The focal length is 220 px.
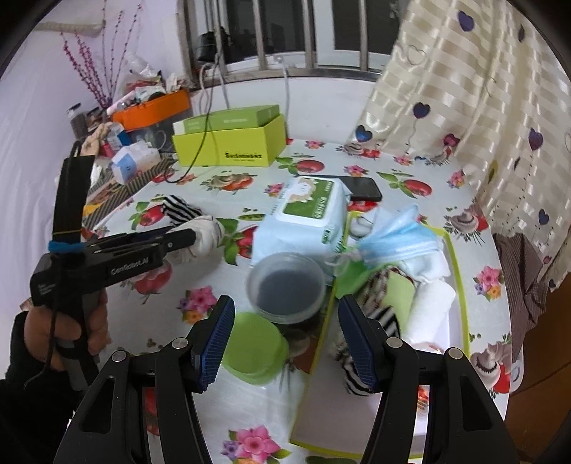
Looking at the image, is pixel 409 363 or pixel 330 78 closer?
pixel 409 363

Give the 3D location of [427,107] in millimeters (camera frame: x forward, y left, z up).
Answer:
(336, -310, 295)

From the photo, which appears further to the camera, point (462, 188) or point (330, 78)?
point (330, 78)

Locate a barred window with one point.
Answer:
(285, 32)

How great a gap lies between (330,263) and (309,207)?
7.1 cm

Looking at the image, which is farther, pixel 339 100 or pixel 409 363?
pixel 339 100

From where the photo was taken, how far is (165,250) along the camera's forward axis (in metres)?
0.183

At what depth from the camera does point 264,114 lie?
425 millimetres

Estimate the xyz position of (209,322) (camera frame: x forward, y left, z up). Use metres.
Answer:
(0.091, 0.034, -0.036)

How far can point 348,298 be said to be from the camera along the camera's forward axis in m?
0.109

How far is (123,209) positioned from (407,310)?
1.872 ft

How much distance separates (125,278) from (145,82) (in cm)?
73.4

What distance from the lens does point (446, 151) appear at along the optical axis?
1.327 feet

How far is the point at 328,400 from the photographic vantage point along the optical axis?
139mm

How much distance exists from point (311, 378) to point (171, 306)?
18.4 cm

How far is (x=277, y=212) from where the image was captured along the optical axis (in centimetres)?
25.2

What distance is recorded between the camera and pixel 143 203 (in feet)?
1.367

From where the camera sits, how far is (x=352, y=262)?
21.4 cm
